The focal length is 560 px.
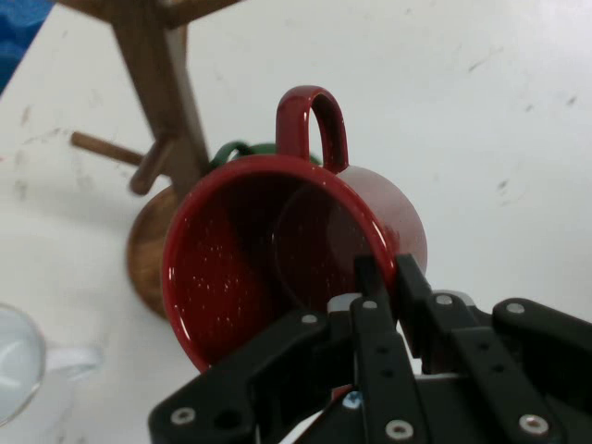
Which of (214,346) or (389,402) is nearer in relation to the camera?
(389,402)

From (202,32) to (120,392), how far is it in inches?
15.20

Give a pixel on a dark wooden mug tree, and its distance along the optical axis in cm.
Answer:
[162,74], 25.6 cm

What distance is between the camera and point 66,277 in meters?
0.486

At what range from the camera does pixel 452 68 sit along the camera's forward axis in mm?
615

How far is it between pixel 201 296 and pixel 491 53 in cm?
51.9

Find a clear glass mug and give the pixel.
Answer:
[23, 365]

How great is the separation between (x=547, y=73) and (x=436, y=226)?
23.9cm

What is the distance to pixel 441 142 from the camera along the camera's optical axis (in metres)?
0.568

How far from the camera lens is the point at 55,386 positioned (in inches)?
16.31

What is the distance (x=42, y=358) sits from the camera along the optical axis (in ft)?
1.225

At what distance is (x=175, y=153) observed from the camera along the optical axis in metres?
0.301

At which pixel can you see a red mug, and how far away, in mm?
(277, 258), 272 mm

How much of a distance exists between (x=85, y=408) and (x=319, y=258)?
0.277m

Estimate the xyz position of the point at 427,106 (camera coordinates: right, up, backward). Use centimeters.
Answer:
(13.8, 12.0, -58.9)

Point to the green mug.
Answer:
[242,151]

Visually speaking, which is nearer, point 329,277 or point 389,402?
point 389,402

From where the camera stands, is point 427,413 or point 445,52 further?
point 445,52

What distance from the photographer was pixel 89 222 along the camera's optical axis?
50.7 centimetres

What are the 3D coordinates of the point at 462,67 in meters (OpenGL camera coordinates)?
(0.182, 0.169, -0.617)

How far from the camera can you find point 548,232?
20.65 inches
